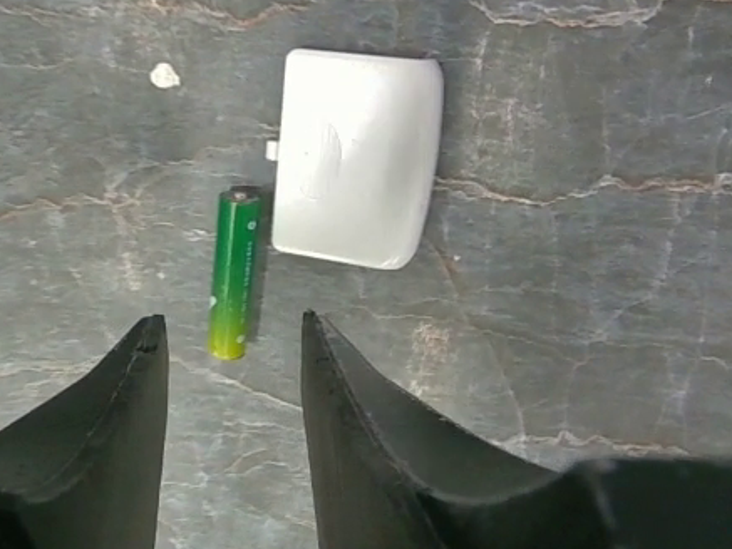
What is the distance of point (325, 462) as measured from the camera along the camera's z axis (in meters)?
0.107

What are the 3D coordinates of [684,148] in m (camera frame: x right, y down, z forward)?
(0.068, -0.028, 0.170)

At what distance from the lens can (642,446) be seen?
19.8cm

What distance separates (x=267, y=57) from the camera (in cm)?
16.5

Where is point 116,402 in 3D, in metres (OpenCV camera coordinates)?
(-0.033, 0.017, 0.093)

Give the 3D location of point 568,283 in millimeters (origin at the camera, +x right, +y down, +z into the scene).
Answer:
(47, 2, 183)

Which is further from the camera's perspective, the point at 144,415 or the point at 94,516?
the point at 144,415

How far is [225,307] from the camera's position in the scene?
182 mm

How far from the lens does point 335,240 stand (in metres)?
0.176

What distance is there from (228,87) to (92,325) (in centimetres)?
7.7

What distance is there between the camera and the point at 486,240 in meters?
0.179

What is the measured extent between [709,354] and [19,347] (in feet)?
0.592

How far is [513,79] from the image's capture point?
0.542ft

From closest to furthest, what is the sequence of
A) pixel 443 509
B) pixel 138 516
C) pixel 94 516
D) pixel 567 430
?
pixel 443 509, pixel 94 516, pixel 138 516, pixel 567 430

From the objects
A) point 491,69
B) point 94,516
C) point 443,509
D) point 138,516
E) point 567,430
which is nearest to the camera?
point 443,509

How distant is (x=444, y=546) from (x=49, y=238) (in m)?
0.163

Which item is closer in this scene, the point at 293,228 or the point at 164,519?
the point at 293,228

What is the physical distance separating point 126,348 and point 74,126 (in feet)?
0.268

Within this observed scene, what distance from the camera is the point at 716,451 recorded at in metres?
0.198

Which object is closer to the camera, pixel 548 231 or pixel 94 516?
pixel 94 516

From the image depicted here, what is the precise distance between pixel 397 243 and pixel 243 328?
4.6 cm

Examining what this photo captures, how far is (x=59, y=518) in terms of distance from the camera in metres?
0.058

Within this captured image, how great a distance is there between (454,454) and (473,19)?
110mm
